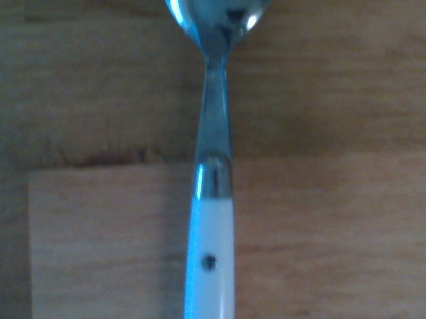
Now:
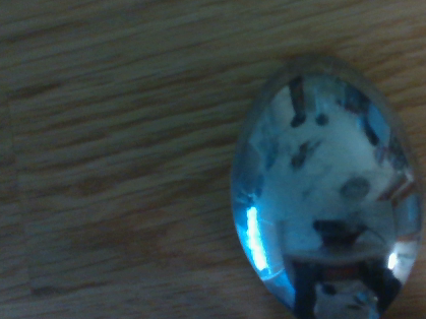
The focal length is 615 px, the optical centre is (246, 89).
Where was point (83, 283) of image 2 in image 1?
[61, 15]
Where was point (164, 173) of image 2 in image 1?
out of view
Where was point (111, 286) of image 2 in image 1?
[78, 19]
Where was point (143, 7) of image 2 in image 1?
out of view
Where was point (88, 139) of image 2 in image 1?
out of view
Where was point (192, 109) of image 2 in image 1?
out of view
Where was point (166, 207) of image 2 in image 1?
out of view
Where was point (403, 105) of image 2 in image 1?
out of view
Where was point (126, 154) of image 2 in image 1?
out of view
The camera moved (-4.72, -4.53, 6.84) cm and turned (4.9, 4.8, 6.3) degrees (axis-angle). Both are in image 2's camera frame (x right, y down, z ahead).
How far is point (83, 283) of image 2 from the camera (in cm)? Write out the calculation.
Same point in image 1: (61, 15)
Lens distortion: small
Corrected for the turn = (61, 15) rotated by (-4.9, -4.8, -6.3) degrees = (0, 91)
Parallax in y = 91 - 283 = -192 px
Pixels from centre = 91 - 89 = 2 px
Depth = (focal length * move down - pixels from centre * move ahead) / parallax = (615 * (-4.53) - 2 * 6.84) / (-192) = (-2785.95 - 13.68) / (-192) = -2799.63 / (-192) = 14.6 cm
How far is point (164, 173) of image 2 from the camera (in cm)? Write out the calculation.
Same point in image 1: out of view, so can't triangulate
Depth ≈ 14.8 cm
